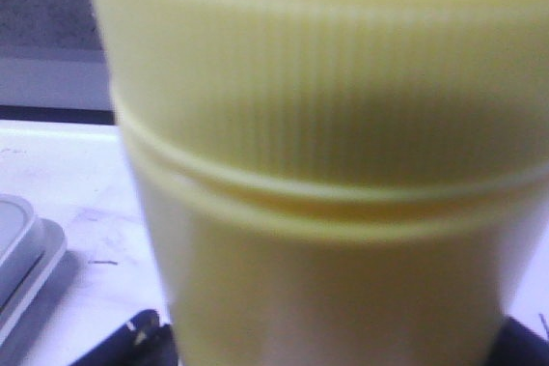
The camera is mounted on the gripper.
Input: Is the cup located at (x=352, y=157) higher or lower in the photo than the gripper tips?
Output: Higher
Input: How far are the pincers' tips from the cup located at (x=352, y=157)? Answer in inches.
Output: Approx. 1.9 in
